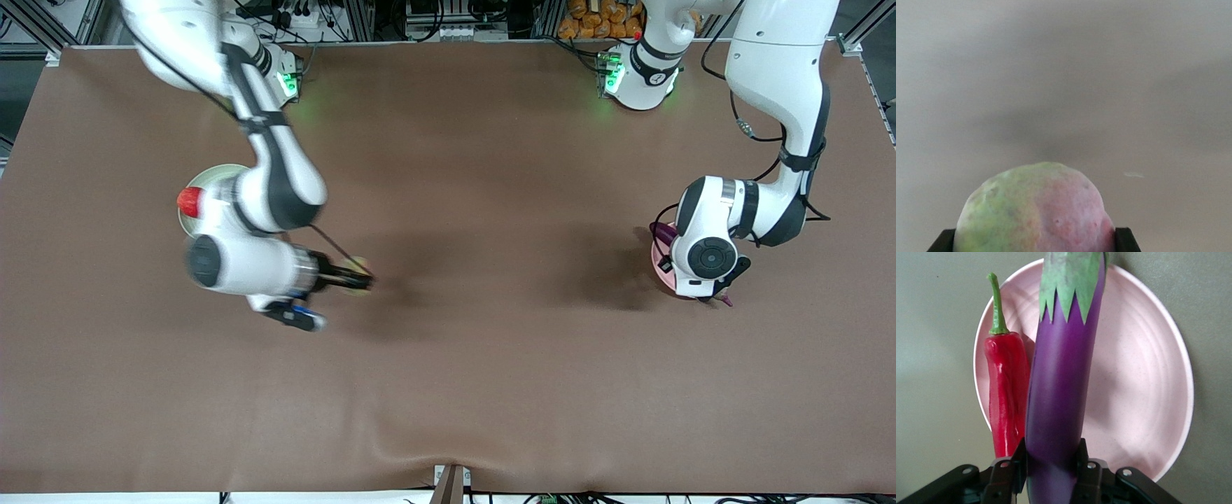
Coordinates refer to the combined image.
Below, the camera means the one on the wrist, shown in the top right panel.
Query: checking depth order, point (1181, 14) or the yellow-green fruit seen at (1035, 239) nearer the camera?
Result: The yellow-green fruit seen at (1035, 239)
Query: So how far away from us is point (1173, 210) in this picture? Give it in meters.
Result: Around 0.323m
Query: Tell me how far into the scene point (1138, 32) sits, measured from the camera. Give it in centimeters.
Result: Around 25.7cm
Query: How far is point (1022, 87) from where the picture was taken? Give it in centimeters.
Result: Around 30.5cm
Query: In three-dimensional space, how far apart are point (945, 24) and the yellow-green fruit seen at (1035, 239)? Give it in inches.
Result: Around 10.1in
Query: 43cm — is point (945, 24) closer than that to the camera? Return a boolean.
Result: True
